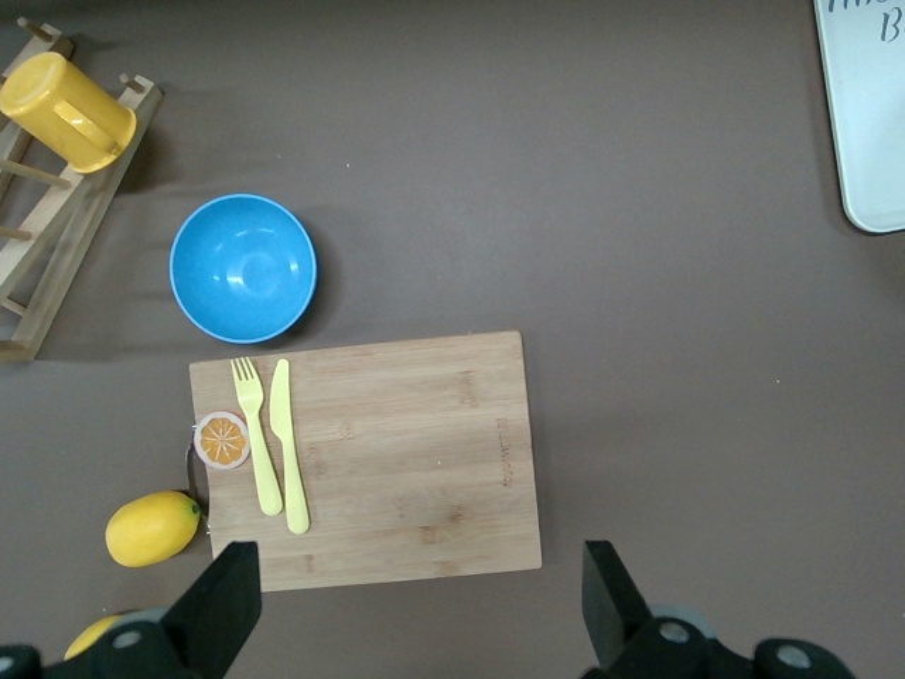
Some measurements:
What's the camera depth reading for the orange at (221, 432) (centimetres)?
53.7

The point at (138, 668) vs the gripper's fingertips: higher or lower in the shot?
lower

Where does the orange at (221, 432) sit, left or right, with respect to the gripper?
left

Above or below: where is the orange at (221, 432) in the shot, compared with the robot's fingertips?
above

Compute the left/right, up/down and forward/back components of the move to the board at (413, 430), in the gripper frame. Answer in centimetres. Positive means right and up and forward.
[-3.3, -5.3, 36.9]

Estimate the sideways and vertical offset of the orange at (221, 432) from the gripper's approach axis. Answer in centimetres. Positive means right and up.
[-22.2, -5.5]

